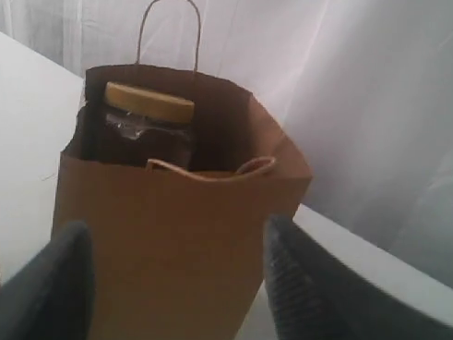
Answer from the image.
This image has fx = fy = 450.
How far do the fingertips need to slide left or right to match up with the jar at (145, 126) (millimetres)?
Answer: left 21
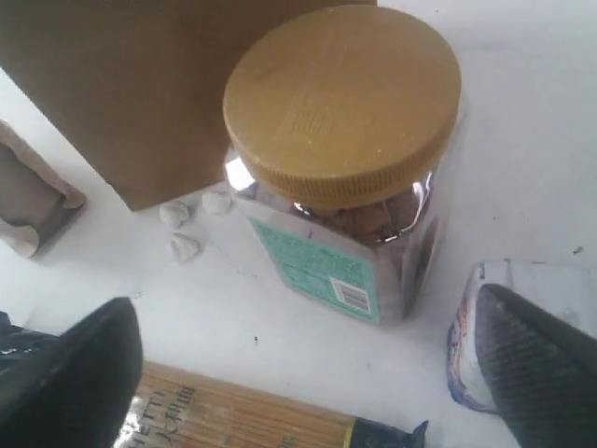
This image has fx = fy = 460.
How far do the fingertips need to slide left or right to match up with the jar at (340, 103) (millimetres)?
Answer: right 17
